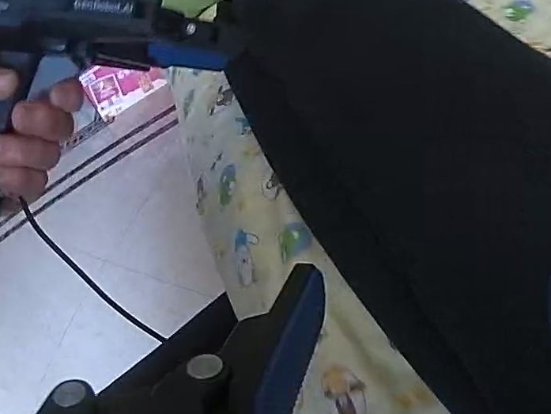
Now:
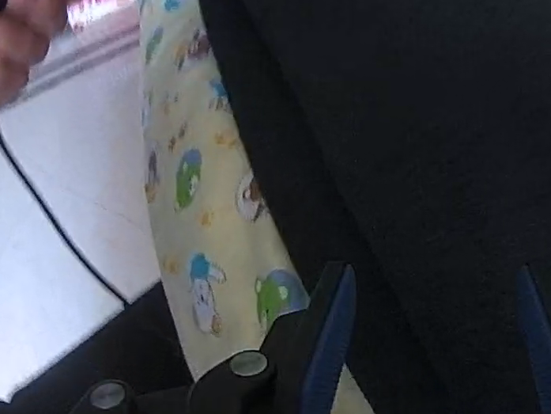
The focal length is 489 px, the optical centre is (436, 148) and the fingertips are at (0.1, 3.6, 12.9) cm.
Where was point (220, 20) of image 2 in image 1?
[236, 75]
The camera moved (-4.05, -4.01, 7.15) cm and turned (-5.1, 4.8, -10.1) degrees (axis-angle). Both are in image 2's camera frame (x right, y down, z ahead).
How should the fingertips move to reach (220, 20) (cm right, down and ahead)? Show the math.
In image 1: (236, 75)
Lens distortion: too large to triangulate
Depth by eye ≈ 24.4 cm
Right of the camera ≈ -11.9 cm
Down from the camera ≈ -7.1 cm
From the fingertips = (right, down, depth) - fingertips = (-11.9, -7.1, 24.4) - (0.1, 3.6, 12.9) = (-12.0, -10.7, 11.5) cm
Between the fingers? no
